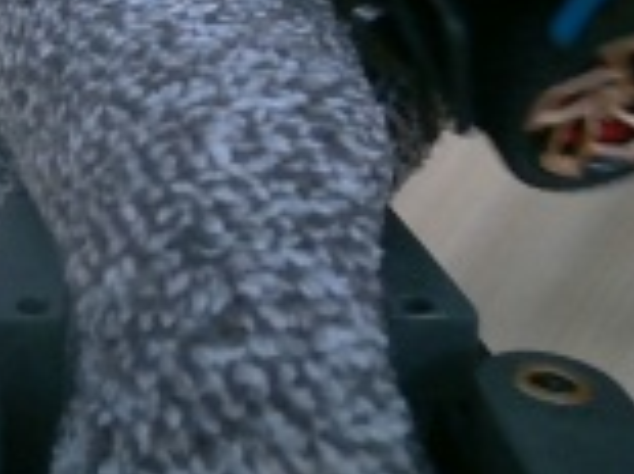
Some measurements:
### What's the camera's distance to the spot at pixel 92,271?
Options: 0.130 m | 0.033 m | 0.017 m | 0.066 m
0.066 m

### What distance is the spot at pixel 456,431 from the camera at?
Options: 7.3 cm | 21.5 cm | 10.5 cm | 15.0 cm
7.3 cm

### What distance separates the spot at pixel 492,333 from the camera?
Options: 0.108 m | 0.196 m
0.196 m

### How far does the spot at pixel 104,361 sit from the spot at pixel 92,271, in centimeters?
0.8 cm

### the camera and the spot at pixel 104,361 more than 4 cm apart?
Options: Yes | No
Yes

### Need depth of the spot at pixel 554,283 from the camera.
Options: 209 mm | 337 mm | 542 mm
209 mm

